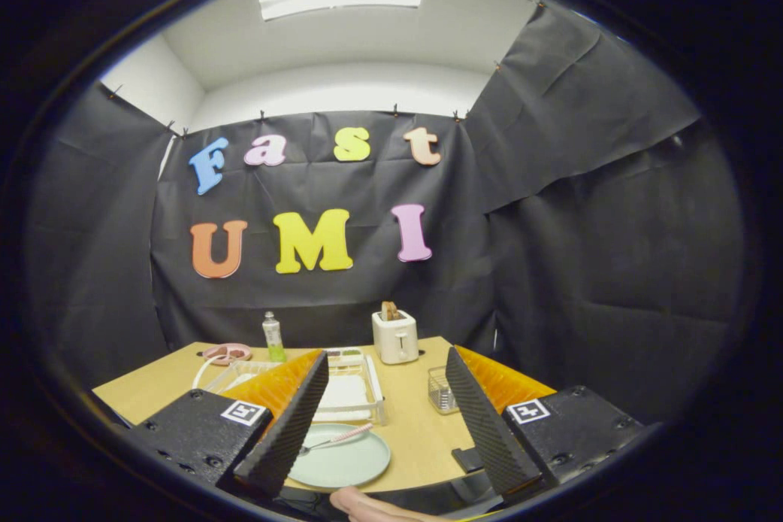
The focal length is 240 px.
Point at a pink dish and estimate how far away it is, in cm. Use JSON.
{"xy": [234, 351], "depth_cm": 72.1}
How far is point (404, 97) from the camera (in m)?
1.242
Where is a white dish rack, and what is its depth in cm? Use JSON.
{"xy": [357, 404], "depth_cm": 38.3}
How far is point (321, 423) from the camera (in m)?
0.366
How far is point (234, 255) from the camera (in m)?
0.945
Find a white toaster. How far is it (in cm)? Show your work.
Location: (394, 332)
Endpoints: (373, 339), (416, 335)
Apparent size = √((416 − 373)² + (339 − 335)²) = 43 px
True size ≈ 13.8 cm
Depth = focal length × true size ÷ apparent size = 240 × 13.8 ÷ 43 = 77.0 cm
